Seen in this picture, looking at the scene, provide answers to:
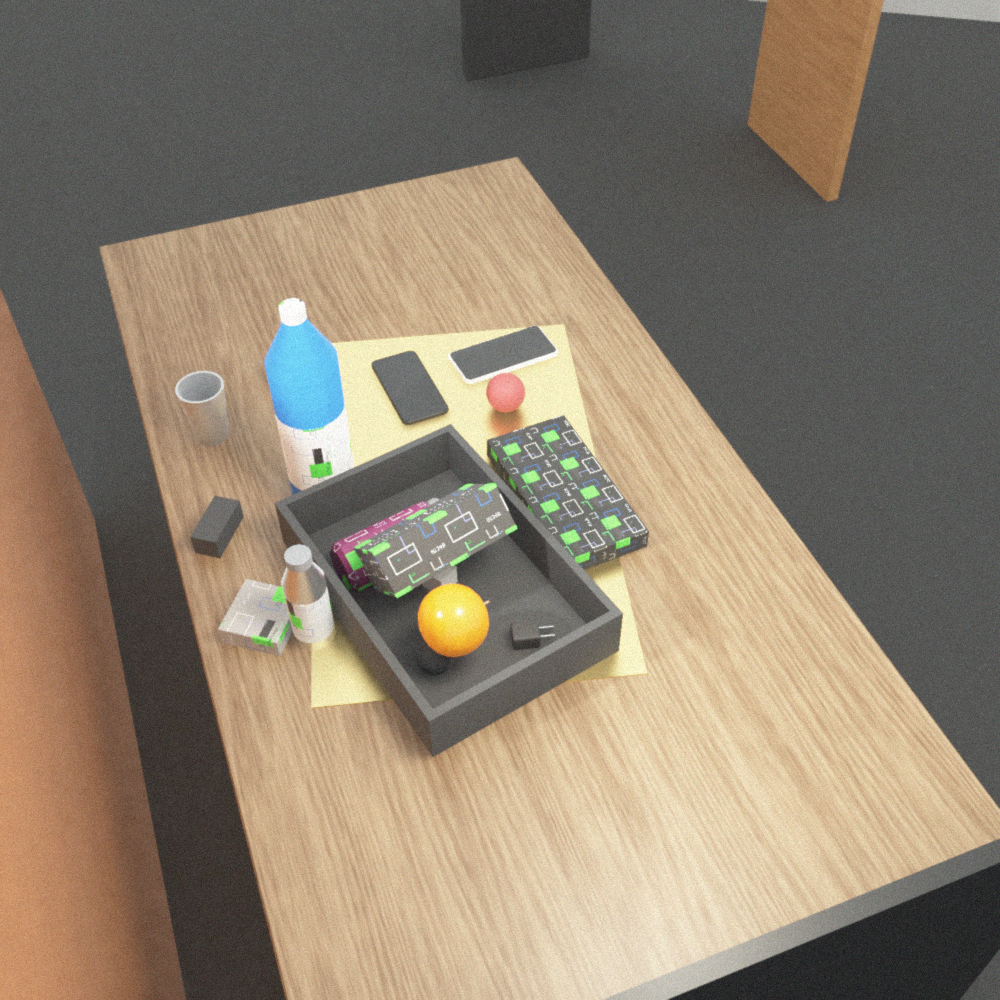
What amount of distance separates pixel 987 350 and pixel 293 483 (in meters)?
1.898

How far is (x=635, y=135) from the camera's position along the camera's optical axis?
340.0 cm

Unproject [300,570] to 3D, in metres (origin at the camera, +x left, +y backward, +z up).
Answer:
(0.224, -1.291, -0.079)

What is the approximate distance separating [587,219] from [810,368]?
78.7 centimetres

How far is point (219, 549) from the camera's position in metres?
1.481

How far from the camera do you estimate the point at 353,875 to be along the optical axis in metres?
1.197

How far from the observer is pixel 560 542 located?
1.455 m

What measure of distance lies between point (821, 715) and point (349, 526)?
25.03 inches

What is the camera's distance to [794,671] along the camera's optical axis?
1361mm

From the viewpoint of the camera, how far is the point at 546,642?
4.551 feet

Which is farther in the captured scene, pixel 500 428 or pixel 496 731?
pixel 500 428

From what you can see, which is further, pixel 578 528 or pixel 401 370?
pixel 401 370

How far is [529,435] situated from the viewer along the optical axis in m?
1.587

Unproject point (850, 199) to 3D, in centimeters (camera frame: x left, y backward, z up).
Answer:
(-96.1, -316.1, 82.4)

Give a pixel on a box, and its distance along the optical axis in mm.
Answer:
(257,619), 1387 mm

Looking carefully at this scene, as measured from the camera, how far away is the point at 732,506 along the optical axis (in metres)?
1.540

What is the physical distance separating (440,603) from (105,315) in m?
1.904

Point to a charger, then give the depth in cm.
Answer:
(528, 634), 136.7 cm

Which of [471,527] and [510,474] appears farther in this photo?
[510,474]
